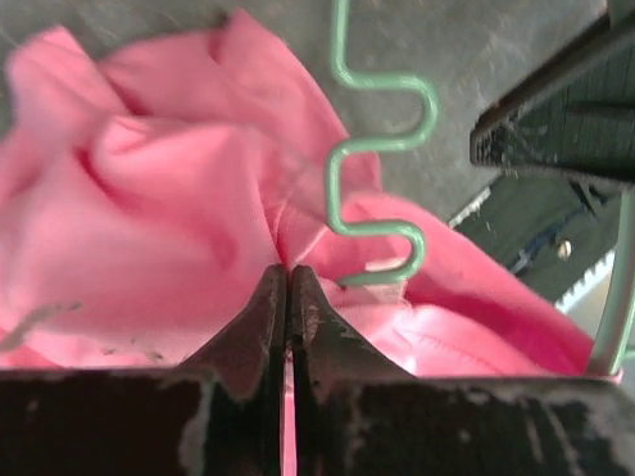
Q1. Report the depth value at the point at column 318, row 51.
A1. Depth: 0.259 m.

Q2. Is the point at column 550, row 388 or the point at column 194, row 263 the nearer one?
A2. It looks like the point at column 550, row 388 is nearer.

Q3. The point at column 30, row 316 vs the point at column 426, row 5: is the first one farther from the camera?
A3. Nope.

Q4. Using depth, how far is the point at column 318, row 51 from the point at column 550, row 27?
A4. Roughly 0.150 m in a straight line.

Q5. In this picture, how far from the camera is the point at column 550, row 27?
A5. About 0.301 m.

Q6. Measure how far the point at column 132, row 300 and the point at column 30, row 316 are from each other.
A6. Best guess: 0.045 m.

Q7. What is the depth value of the point at column 132, row 300?
A7. Somewhere near 0.190 m.

